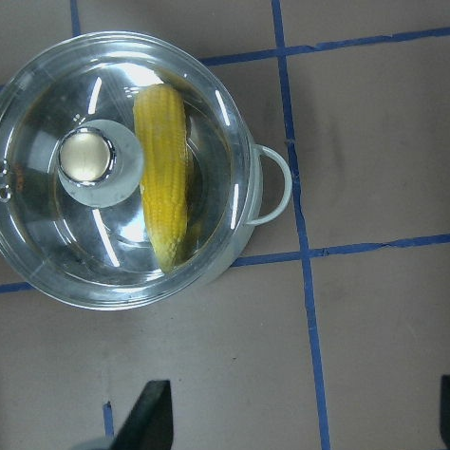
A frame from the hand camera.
To center on the corn, the arm must translate left.
The planar move that aligns the end effector with the lid at pixel 66,151 is 16.1 cm to the left and 9.7 cm up.
The along-axis distance from the fingertips to the lid at pixel 66,151 works out to 16.7 cm.
According to the wrist camera, the corn sits relative to the claw's center line at 13.0 cm up.
